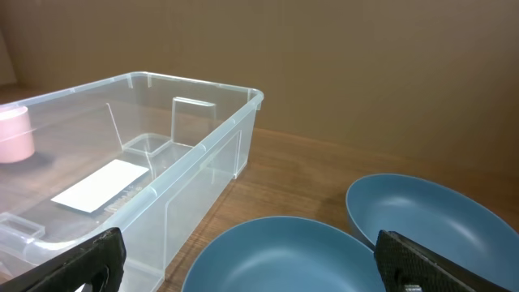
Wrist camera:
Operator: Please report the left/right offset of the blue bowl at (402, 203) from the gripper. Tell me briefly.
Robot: Probably 22.4cm to the right.
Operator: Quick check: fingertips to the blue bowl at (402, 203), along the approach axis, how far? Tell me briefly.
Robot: Roughly 26.2cm ahead of the tips.
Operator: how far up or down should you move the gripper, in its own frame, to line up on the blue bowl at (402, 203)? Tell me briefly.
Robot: Go 18.0cm down.
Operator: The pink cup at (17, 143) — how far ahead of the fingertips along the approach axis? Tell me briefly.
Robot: About 22.4cm, forward only.
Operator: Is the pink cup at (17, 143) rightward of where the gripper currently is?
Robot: Nope
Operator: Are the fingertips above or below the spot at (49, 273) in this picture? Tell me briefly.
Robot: The fingertips appear above the spot at (49, 273) in the picture.
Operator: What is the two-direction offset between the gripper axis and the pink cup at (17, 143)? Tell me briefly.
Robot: The gripper should go 30.2cm to the left and 6.2cm down.
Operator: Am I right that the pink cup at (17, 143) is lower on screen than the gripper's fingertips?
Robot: Nope.
